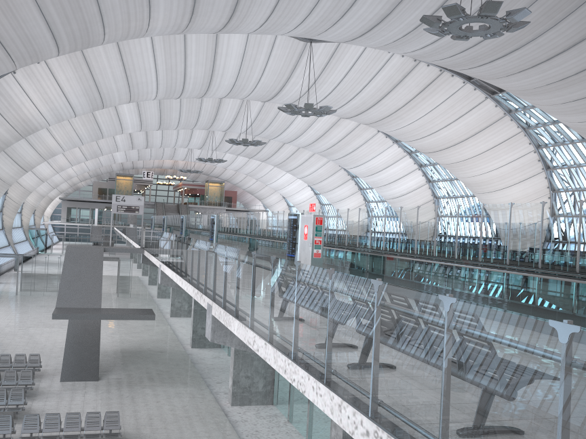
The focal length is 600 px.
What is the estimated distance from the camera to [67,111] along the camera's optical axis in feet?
141

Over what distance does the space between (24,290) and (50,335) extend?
16955mm

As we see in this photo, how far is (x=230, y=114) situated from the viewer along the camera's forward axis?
62.2m

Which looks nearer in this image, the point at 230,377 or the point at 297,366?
the point at 297,366

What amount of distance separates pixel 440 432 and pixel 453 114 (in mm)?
47231

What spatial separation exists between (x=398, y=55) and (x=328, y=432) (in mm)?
32491

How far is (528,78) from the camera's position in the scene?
1373 inches

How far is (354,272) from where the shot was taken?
1660 cm

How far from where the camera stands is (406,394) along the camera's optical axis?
13.3 feet

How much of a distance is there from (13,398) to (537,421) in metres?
19.0

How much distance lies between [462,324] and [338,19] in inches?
1131

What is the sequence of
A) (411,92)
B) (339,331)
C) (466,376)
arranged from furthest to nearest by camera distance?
(411,92), (339,331), (466,376)

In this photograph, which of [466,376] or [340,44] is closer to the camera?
[466,376]

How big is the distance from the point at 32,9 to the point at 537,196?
142ft

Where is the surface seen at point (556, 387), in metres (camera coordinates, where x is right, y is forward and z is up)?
(1.20, 2.77, -0.77)

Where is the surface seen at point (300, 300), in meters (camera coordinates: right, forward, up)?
(0.07, 6.29, -0.85)

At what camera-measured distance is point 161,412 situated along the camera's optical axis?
1995cm

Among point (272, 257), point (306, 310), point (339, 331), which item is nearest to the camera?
point (339, 331)

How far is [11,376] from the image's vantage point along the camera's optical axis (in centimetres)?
2093

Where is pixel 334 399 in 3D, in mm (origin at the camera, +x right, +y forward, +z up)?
(361, 5298, -1588)

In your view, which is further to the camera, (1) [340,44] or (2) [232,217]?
(1) [340,44]

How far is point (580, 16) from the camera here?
29.1m

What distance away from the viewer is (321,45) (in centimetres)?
4203
